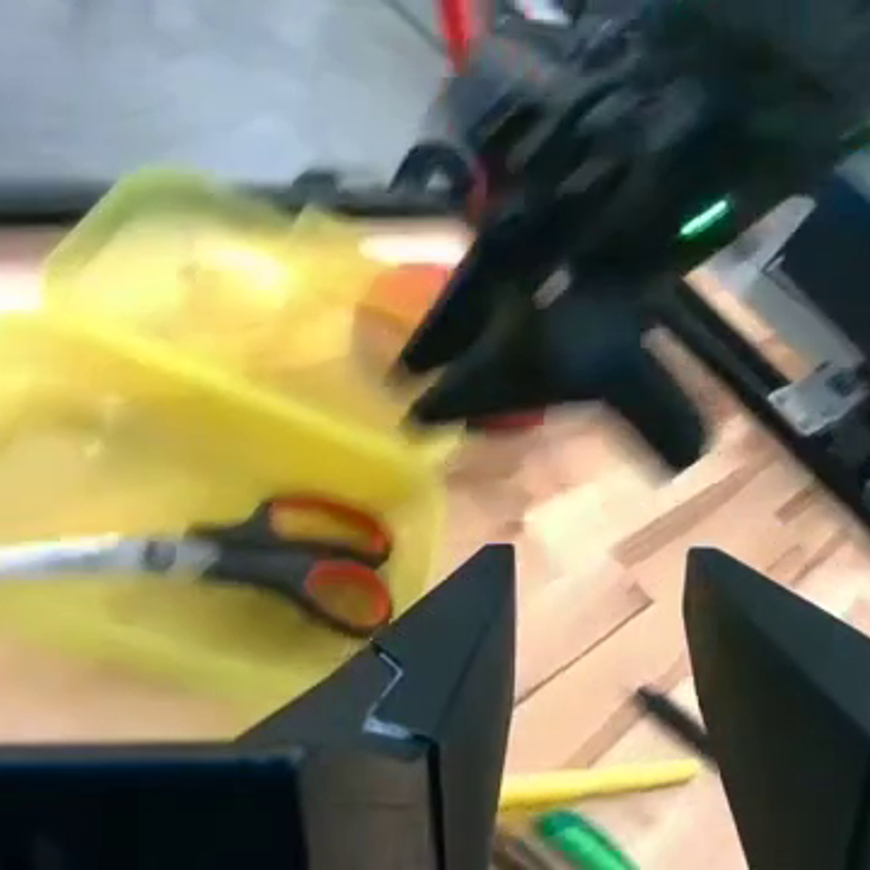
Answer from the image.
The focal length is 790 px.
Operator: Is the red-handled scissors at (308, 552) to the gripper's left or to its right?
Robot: Left
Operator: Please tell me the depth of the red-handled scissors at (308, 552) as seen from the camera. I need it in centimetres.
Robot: Around 35.5cm
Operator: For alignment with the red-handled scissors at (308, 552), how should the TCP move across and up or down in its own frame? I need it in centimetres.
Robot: Left: 11.2cm / down: 11.2cm
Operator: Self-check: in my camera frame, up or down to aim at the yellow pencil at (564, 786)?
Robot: Down
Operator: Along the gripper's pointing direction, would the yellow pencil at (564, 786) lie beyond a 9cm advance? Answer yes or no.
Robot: Yes
